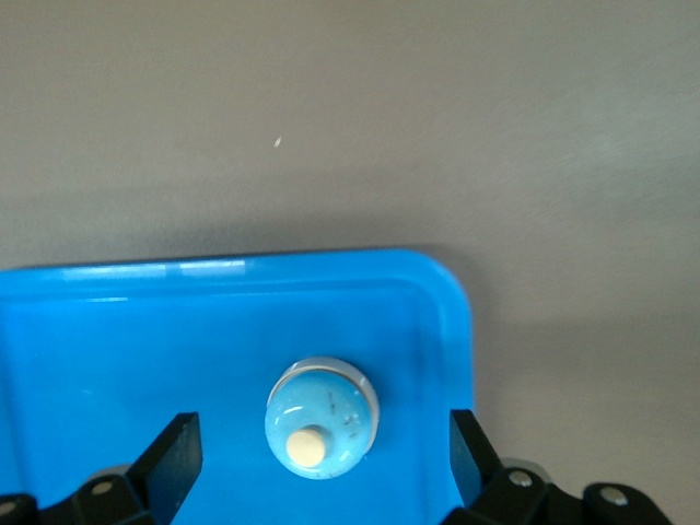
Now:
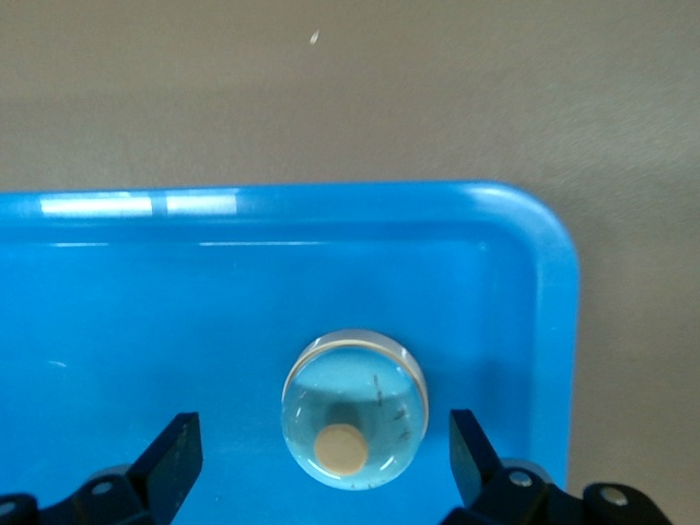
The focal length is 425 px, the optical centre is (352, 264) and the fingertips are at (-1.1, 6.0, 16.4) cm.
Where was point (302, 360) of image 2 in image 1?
[280, 381]
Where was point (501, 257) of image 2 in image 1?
[420, 300]
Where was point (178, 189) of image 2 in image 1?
[184, 259]
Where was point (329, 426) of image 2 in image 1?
[297, 430]
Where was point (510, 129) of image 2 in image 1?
[423, 206]
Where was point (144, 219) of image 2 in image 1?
[159, 280]
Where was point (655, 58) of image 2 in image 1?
[524, 149]
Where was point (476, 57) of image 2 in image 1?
[396, 153]
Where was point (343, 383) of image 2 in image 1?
[307, 399]
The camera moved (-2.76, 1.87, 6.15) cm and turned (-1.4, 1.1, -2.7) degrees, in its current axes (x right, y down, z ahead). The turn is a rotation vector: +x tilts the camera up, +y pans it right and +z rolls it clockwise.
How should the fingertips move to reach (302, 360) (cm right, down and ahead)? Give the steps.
Same point in image 1: (280, 381)
Lens distortion: small
Without the rotation = (280, 381) rotated by (1.4, -1.1, 2.7) degrees = (267, 367)
Disparity in x = 267 - 302 = -35 px
Pixels from centre = 267 - 352 = -85 px
Depth = (focal length · move right - pixels from centre · move ahead) / disparity = (425 · (-2.76) - (-85) · 6.15) / (-35) = (-1173 - (-522.75)) / (-35) = -650.25 / (-35) = 18.6 cm
Right of the camera = (x - centre x) · depth / focal length = (302 - 352) · 18.6 / 425 = -2.2 cm
Down from the camera = (y - centre y) · depth / focal length = (360 - 264) · 18.6 / 425 = 4.2 cm
From the fingertips = (right, down, depth) - fingertips = (-2.2, 4.2, 18.6) - (-1.1, 6.0, 16.4) = (-1.1, -1.8, 2.2) cm
If I closed now, would that point be between the fingertips? no
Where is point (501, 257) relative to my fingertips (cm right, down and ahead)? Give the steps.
Same point in image 1: (420, 300)
Lens distortion: small
Without the rotation = (420, 300) rotated by (1.4, -1.1, 2.7) degrees = (410, 292)
Disparity in x = 410 - 501 = -91 px
Pixels from centre = 410 - 352 = 58 px
Depth = (focal length · move right - pixels from centre · move ahead) / disparity = (425 · (-2.76) - 58 · 6.15) / (-91) = (-1173 - 356.7) / (-91) = -1529.7 / (-91) = 16.8 cm
Right of the camera = (x - centre x) · depth / focal length = (501 - 352) · 16.8 / 425 = 5.9 cm
Down from the camera = (y - centre y) · depth / focal length = (257 - 264) · 16.8 / 425 = -0.3 cm
From the fingertips = (right, down, depth) - fingertips = (5.9, -0.3, 16.8) - (-1.1, 6.0, 16.4) = (7.0, -6.3, 0.4) cm
If I closed now, would that point be between the fingertips? no
